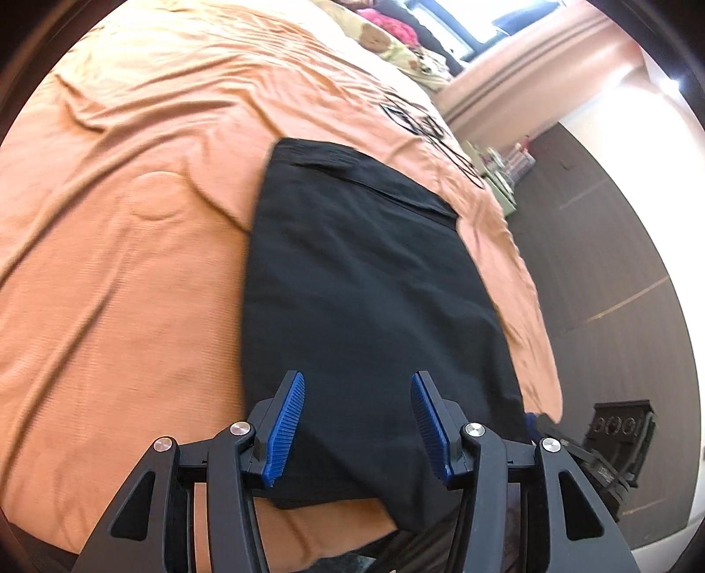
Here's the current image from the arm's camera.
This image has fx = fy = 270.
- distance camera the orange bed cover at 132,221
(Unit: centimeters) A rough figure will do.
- 13 cm
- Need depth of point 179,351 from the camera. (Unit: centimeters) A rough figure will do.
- 12 cm
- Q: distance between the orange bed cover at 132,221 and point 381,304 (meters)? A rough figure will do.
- 0.18 m
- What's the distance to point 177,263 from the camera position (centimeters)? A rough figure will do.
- 14 cm
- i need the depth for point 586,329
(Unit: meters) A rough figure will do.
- 1.02 m
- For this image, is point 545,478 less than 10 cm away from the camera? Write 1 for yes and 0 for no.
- 1
